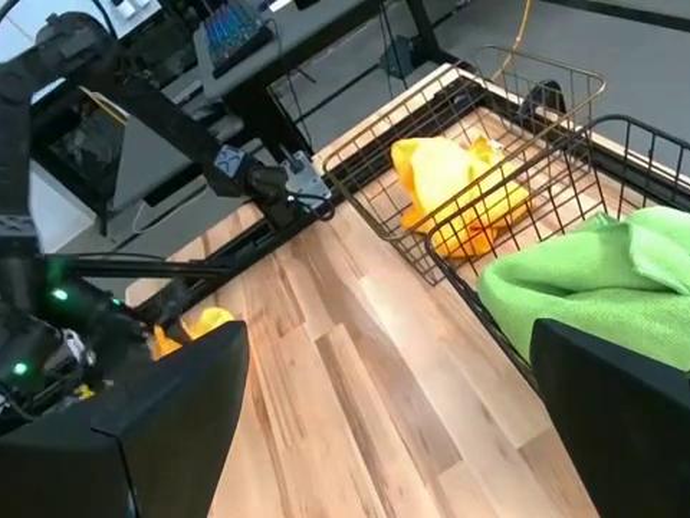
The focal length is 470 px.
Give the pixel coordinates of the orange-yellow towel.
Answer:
(460, 182)

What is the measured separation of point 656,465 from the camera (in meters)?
0.069

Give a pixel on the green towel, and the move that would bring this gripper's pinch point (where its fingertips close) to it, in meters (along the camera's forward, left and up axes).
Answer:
[638,288], offset (0.209, -0.191, -0.001)

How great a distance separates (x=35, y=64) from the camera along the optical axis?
0.483 meters

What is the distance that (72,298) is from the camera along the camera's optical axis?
1.737 feet

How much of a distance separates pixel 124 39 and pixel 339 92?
139.9cm

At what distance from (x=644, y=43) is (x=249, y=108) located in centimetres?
182.0

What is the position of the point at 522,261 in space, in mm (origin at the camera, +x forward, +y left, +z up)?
(372, -142, -2)

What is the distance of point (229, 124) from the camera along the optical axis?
1.100 meters

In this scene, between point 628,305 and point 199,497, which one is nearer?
point 199,497

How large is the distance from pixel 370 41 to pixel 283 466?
334.6 cm

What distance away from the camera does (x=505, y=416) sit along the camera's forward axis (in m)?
0.435

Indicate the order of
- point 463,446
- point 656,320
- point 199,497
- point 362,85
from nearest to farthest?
point 199,497 → point 656,320 → point 463,446 → point 362,85

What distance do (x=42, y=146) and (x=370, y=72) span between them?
2.325 meters

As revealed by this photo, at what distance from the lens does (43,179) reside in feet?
10.997

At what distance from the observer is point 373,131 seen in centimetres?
84.9

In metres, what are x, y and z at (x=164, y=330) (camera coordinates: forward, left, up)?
(0.577, 0.222, -0.088)

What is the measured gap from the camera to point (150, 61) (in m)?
3.064

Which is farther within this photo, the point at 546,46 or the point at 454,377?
the point at 546,46

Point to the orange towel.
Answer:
[194, 330]
